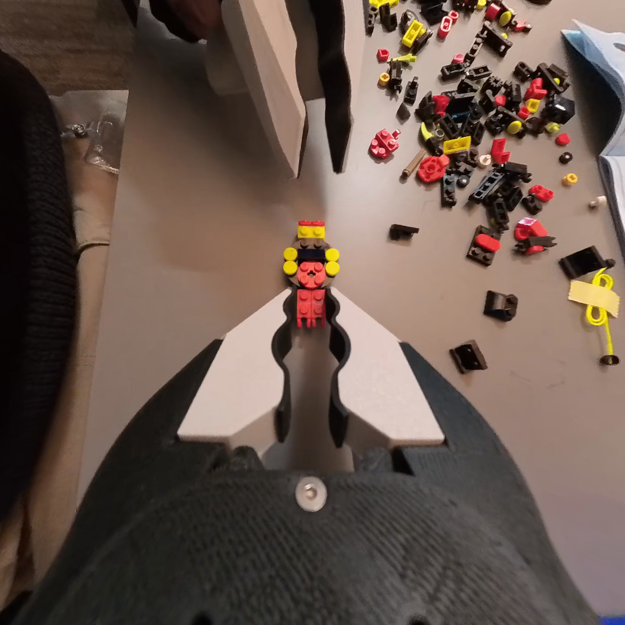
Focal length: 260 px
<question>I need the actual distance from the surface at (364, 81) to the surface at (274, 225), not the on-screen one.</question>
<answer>About 13.6 centimetres apart.</answer>
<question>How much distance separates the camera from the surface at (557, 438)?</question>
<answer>Maybe 15.4 centimetres.</answer>
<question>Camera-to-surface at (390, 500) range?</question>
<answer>Roughly 4.9 centimetres.</answer>
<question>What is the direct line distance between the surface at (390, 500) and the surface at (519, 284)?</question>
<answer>Somewhere around 18.1 centimetres.</answer>
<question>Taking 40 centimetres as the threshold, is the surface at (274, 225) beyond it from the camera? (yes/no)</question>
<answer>no</answer>
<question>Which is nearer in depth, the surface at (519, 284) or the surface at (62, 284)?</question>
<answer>The surface at (62, 284), I think.</answer>
